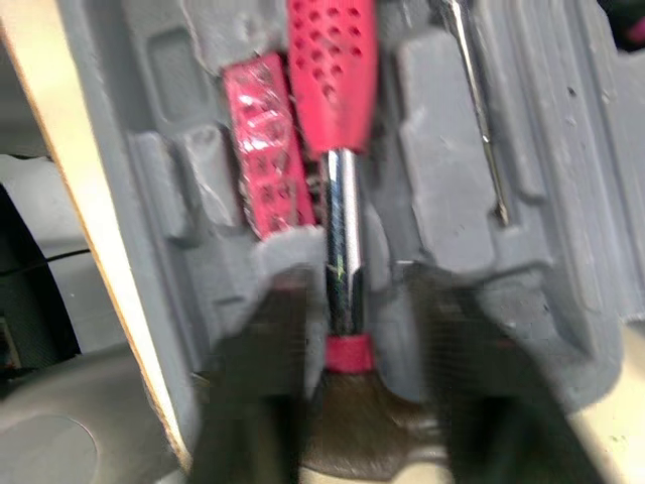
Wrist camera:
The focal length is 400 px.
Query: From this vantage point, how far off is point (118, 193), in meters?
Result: 0.11 m.
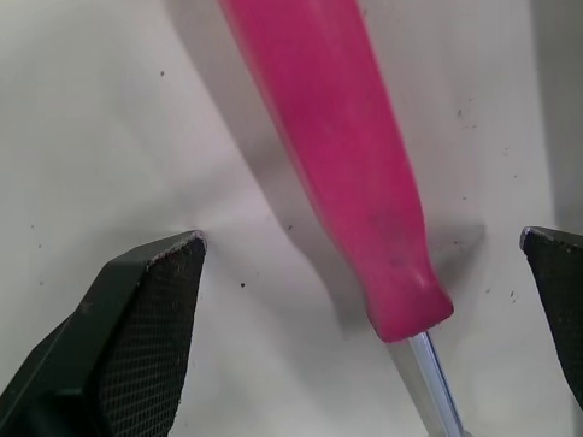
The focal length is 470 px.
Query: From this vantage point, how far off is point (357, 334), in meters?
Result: 0.11 m.
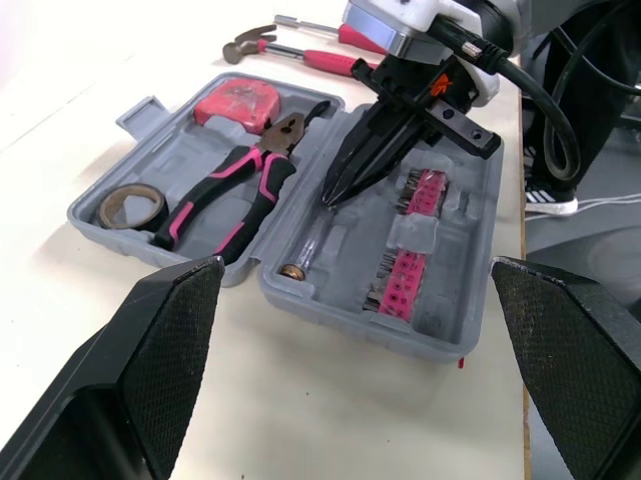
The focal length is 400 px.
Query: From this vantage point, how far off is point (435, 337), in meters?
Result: 0.21 m.
